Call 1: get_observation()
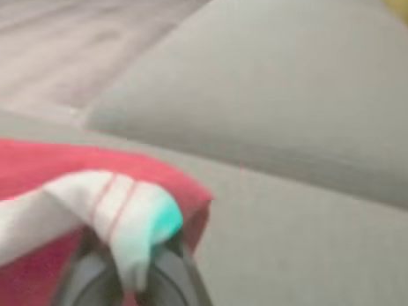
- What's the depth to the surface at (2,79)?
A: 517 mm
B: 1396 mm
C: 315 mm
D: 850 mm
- B
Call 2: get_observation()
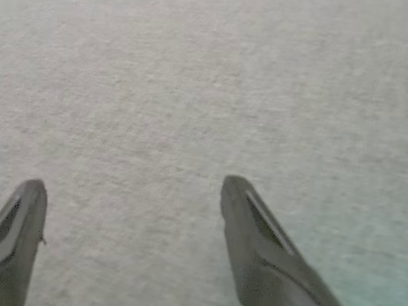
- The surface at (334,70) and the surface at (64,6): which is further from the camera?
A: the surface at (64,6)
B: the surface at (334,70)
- A
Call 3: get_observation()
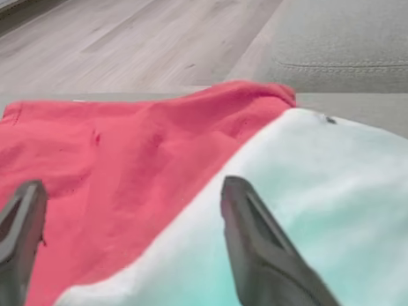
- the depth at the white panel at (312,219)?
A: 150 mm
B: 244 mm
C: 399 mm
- A
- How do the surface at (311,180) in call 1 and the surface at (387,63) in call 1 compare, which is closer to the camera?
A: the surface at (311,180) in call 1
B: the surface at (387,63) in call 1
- A
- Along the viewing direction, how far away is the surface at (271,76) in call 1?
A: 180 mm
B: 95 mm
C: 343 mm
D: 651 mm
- D
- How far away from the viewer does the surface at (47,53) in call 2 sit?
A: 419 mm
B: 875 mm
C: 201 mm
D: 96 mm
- C
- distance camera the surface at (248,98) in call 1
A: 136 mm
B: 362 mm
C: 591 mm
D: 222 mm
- C
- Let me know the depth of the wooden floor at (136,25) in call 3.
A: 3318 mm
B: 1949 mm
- B
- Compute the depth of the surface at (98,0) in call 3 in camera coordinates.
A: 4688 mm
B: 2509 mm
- B
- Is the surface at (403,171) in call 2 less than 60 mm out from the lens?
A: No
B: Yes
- A
